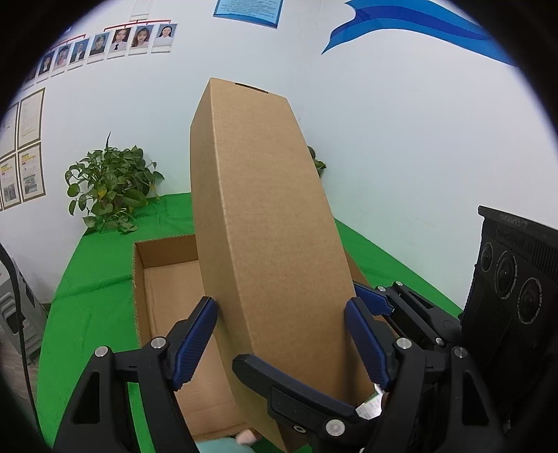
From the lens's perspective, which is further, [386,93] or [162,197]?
[162,197]

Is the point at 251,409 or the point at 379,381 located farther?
the point at 251,409

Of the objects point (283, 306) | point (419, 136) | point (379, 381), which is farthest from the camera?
point (419, 136)

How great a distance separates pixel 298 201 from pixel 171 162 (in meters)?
1.20

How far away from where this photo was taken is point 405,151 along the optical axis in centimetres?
69.3

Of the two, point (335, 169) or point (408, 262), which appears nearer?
point (408, 262)

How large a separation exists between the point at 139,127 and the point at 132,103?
156 millimetres

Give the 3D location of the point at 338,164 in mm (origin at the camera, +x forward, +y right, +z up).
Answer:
(1055, 310, 404)

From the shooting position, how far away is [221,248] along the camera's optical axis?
4.08 inches

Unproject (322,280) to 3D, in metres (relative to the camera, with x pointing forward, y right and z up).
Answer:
(0.111, 0.023, -0.021)

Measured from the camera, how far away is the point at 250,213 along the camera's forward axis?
0.11 meters

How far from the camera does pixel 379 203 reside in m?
0.86

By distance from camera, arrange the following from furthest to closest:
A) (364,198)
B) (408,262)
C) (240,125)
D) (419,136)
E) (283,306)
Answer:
(364,198), (408,262), (419,136), (240,125), (283,306)

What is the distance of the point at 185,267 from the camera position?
42.9 centimetres

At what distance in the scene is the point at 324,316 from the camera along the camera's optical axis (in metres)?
0.10

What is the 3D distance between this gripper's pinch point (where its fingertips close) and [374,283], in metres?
0.60

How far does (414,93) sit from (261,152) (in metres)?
0.88

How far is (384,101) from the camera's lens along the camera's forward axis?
70.8 centimetres

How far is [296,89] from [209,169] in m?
1.38

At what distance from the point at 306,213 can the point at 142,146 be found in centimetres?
122.4

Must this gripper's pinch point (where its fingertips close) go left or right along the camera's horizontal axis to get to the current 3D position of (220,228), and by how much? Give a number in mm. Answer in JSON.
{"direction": "left", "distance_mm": 29}

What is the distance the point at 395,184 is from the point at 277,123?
805 millimetres

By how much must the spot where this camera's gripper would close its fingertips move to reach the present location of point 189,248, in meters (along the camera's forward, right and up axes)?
(0.289, -0.188, 0.019)

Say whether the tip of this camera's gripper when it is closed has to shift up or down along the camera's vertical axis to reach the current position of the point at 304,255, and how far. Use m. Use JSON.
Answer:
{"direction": "up", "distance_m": 0.027}

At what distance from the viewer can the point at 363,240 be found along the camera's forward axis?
90.7 cm

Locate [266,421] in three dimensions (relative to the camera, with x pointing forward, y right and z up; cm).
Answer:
(8.5, -0.7, -9.8)

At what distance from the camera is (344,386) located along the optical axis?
9.5 centimetres
